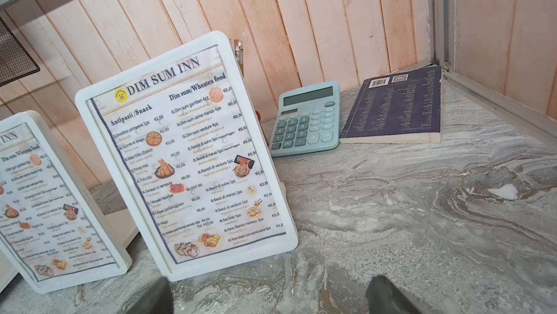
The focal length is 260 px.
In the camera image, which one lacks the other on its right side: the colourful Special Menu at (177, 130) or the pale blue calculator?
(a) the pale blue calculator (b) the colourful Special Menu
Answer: (a) the pale blue calculator
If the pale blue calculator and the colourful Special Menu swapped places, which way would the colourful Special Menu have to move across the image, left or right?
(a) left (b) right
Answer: (b) right
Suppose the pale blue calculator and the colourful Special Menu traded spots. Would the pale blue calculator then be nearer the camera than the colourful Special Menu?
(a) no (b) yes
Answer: (b) yes
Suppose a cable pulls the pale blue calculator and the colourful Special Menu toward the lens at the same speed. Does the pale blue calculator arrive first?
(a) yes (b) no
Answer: (b) no
